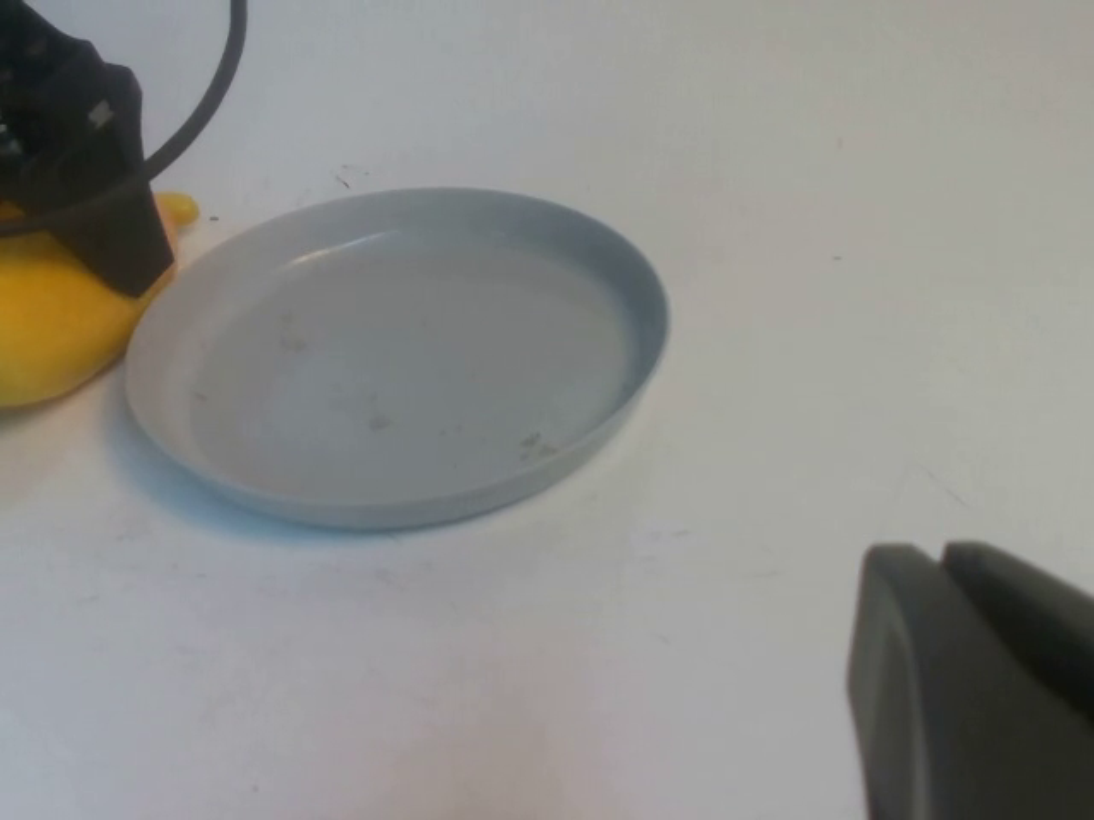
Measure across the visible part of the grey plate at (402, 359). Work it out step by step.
Real size: about 18.1 cm
Edge pixels: (131, 411), (668, 309)
Size in pixels = sqrt((668 - 131)^2 + (411 - 309)^2) = 547 px
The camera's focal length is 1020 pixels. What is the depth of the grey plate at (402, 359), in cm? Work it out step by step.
Depth = focal length * real size / size in pixels = 1020 * 18.1 / 547 = 33.8 cm
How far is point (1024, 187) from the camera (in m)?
0.448
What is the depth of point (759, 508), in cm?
30.9
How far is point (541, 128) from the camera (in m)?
0.500
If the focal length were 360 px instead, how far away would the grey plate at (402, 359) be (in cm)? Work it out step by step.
Depth = focal length * real size / size in pixels = 360 * 18.1 / 547 = 11.9 cm
